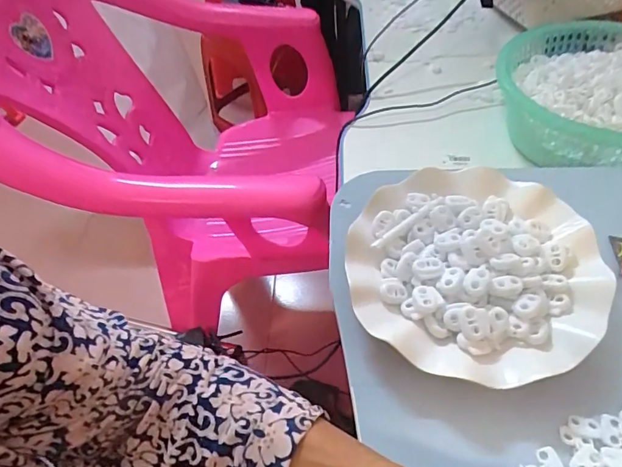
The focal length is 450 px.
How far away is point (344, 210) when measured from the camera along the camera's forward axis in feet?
1.284

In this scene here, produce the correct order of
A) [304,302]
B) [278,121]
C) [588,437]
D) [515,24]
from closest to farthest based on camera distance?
[588,437]
[515,24]
[278,121]
[304,302]

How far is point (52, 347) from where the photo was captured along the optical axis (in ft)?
0.782

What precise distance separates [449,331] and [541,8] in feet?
2.025

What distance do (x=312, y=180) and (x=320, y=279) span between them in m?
1.184

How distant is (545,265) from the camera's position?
0.309 m

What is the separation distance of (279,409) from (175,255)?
829mm

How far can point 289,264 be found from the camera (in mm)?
774

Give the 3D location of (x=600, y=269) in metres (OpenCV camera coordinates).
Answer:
(0.207, 0.026, 0.303)

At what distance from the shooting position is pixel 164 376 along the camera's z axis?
0.916 ft

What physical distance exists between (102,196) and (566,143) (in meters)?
0.529

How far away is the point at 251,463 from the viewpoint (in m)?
0.243

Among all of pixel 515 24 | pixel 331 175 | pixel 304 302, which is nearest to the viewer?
pixel 515 24

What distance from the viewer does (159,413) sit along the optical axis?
0.273 m

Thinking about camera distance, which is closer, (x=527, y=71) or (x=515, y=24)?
(x=527, y=71)

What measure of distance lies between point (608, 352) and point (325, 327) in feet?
3.269

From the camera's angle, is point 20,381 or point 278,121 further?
point 278,121

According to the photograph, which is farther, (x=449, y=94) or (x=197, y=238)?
(x=197, y=238)

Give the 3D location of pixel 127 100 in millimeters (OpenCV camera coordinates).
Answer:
(-344, -252, 874)

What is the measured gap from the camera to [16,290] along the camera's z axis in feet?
0.763

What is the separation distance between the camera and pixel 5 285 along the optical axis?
0.229m

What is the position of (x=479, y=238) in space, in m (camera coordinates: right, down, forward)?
(0.123, 0.003, 0.316)

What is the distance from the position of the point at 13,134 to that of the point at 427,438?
0.547 metres
